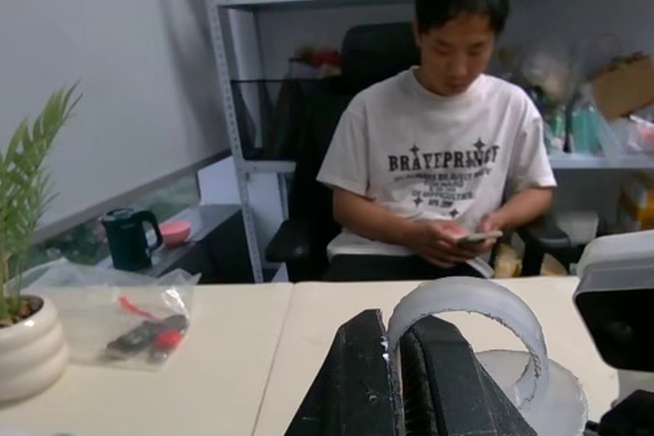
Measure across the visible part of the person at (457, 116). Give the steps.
Real size: about 46.5 cm
Endpoints: (328, 146), (529, 100)
Size in pixels = sqrt((529 - 328)^2 + (146 - 100)^2) = 206 px
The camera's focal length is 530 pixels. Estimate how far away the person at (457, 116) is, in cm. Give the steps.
Depth = focal length * real size / size in pixels = 530 * 46.5 / 206 = 119.6 cm
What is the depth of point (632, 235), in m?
0.181
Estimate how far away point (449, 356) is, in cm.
7.9
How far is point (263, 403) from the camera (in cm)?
47.6
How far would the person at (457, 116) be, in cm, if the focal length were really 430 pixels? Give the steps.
Depth = focal length * real size / size in pixels = 430 * 46.5 / 206 = 97.1 cm
